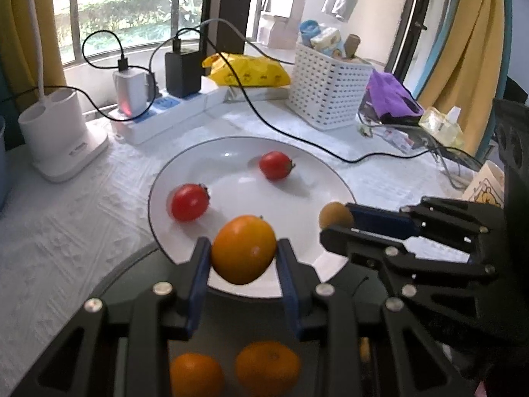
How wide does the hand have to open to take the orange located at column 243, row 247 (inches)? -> 1.1in
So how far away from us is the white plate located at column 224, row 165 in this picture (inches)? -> 9.5in
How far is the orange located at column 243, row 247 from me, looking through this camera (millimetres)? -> 104mm
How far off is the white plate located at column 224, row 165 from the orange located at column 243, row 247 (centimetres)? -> 14.6cm
